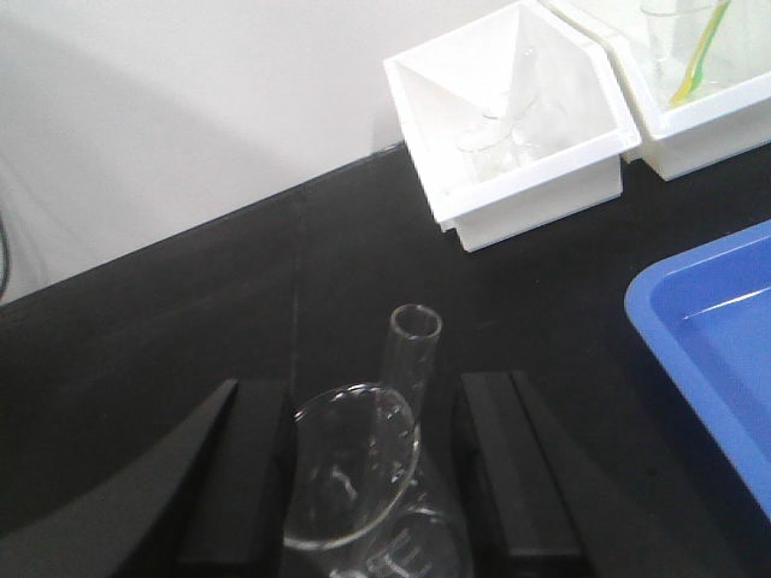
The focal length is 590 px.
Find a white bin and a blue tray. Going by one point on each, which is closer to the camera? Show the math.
White bin: at (530, 181), depth ≈ 43.8 cm
Blue tray: at (722, 349), depth ≈ 33.7 cm
Compare the depths: 33.7 < 43.8
Closer to the camera: blue tray
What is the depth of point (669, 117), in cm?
42.0
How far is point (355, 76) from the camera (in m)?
0.671
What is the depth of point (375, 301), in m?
0.499
